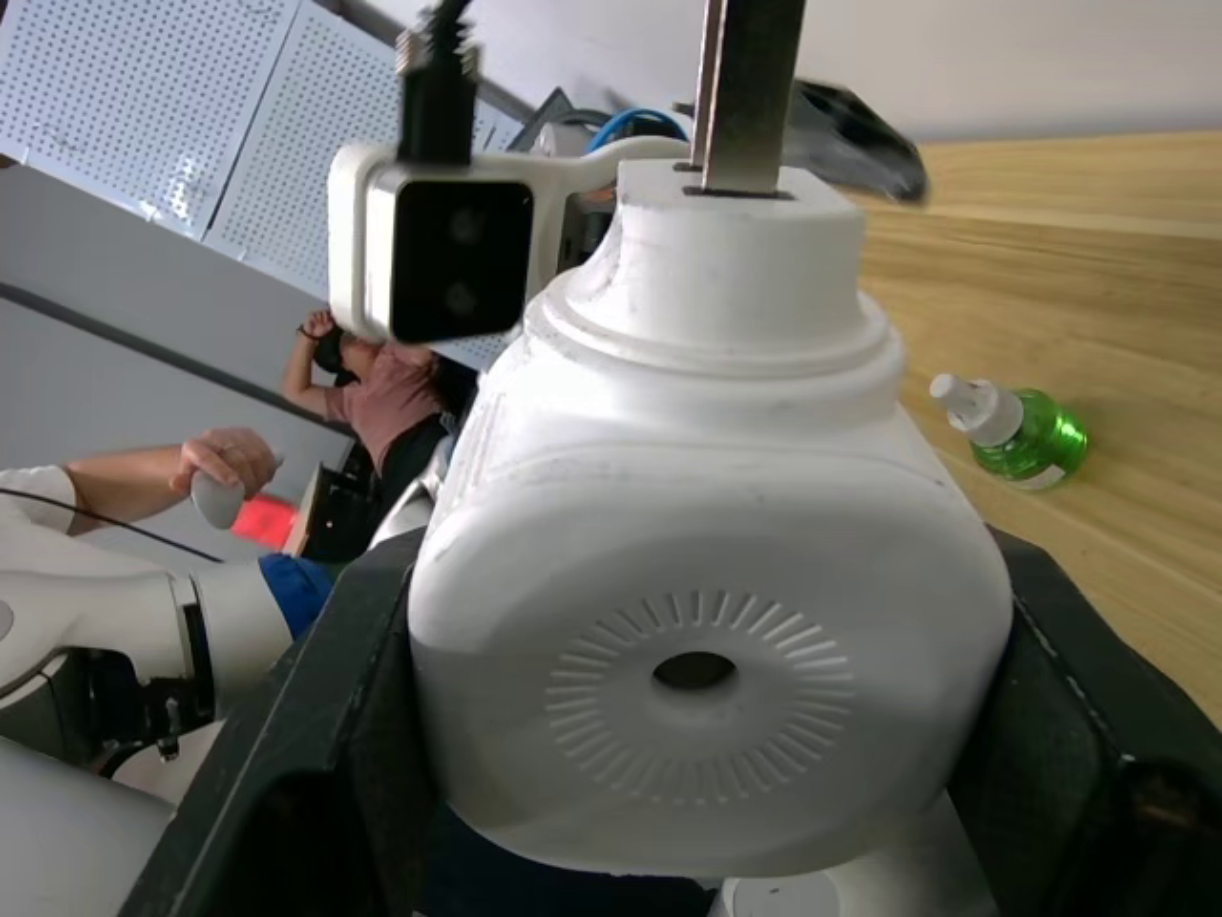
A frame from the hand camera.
Does the left half of the photo contain more or less of the white cap located at x=982, y=409 than the right half? -> less
Would shoving the small all-green liquid bottle located at x=1028, y=440 leftward bring it closer to the middle of the picture? -> yes
